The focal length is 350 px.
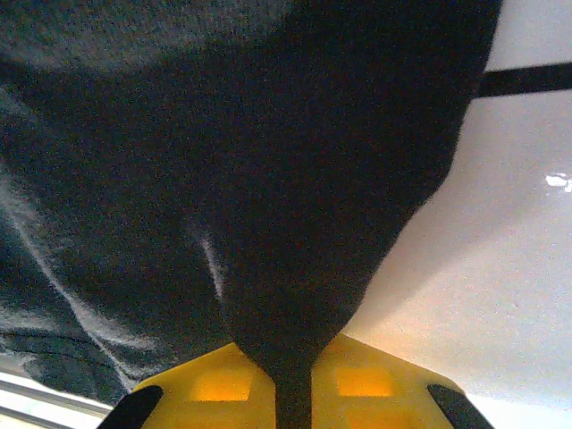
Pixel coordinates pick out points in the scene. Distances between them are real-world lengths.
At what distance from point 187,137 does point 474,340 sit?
0.261 ft

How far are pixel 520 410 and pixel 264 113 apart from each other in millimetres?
93

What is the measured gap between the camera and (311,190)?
0.077 meters

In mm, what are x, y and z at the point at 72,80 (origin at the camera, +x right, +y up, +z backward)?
(-48, 31, -79)

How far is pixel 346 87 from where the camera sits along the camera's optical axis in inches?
2.57

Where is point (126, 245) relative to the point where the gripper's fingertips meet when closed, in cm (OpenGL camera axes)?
(-5.1, 2.6, -1.4)

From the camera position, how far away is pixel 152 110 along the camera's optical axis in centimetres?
7.8

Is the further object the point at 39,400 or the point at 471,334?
the point at 39,400

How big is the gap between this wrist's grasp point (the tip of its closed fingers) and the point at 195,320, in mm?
39

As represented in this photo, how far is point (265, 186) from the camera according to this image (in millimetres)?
79

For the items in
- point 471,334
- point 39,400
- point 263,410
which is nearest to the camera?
point 263,410

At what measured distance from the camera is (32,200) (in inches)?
4.21

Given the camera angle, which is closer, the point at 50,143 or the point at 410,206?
the point at 410,206

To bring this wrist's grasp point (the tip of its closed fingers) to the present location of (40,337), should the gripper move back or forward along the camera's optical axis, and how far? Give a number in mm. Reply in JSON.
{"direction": "forward", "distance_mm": 64}

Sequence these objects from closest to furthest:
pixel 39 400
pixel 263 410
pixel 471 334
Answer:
pixel 263 410 → pixel 471 334 → pixel 39 400

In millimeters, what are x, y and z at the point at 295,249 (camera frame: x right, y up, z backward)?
(2, -7, -84)

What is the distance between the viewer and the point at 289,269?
86mm

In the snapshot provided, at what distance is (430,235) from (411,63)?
0.107 feet

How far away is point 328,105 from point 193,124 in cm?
3.0

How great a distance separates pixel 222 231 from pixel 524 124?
0.065m

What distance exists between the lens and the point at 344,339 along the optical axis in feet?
0.268

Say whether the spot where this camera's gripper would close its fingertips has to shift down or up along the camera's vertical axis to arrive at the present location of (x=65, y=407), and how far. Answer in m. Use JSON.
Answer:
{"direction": "down", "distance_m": 0.063}

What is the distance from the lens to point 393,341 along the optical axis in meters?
0.088

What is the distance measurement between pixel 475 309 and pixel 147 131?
0.272 feet

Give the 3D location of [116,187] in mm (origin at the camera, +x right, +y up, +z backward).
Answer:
(-46, 8, -95)

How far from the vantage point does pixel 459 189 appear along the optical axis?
0.064 meters

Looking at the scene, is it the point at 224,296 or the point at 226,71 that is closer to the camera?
the point at 226,71
